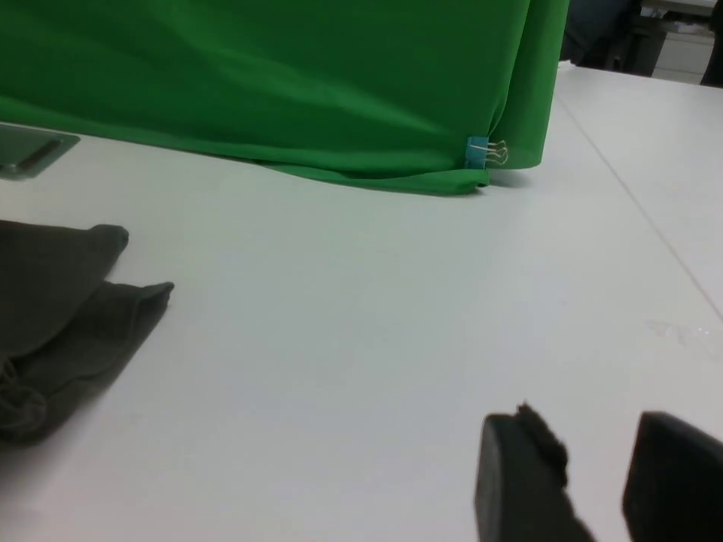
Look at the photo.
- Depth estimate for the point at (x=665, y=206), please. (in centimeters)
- Roughly 70.2 cm.
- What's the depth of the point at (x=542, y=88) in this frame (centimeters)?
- Looks like 65.9 cm.
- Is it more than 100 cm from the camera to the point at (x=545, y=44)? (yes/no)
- no
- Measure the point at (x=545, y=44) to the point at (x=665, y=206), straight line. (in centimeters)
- I'd say 20.8 cm.
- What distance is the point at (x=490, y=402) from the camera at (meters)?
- 0.395 m.
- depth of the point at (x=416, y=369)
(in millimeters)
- It's 412 mm away.
